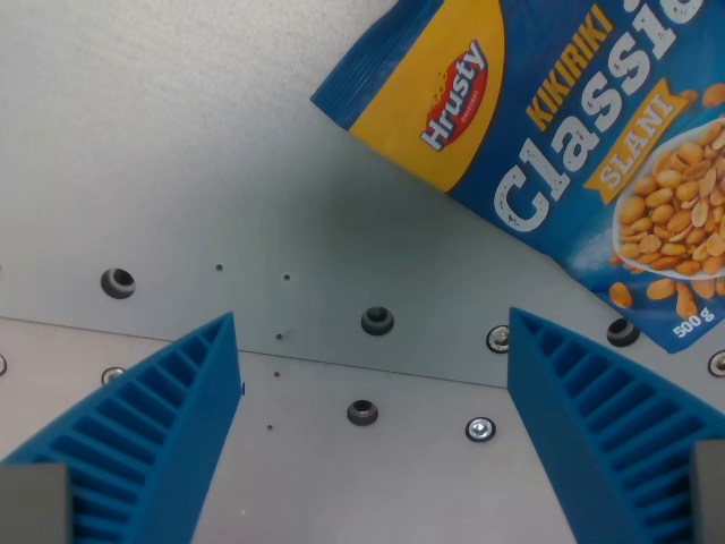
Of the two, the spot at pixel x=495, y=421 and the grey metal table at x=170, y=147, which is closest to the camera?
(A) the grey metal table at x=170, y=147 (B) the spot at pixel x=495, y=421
A
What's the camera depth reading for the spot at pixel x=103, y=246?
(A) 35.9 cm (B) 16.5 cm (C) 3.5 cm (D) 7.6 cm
A
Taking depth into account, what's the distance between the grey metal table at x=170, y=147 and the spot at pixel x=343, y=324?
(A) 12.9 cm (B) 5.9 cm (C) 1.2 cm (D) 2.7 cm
A
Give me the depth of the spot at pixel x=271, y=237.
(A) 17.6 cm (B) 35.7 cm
B
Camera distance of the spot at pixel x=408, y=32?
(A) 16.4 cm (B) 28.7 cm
B
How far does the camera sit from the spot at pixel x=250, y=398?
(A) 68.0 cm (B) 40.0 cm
B
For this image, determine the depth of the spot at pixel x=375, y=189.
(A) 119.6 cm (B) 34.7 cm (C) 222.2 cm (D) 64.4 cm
B
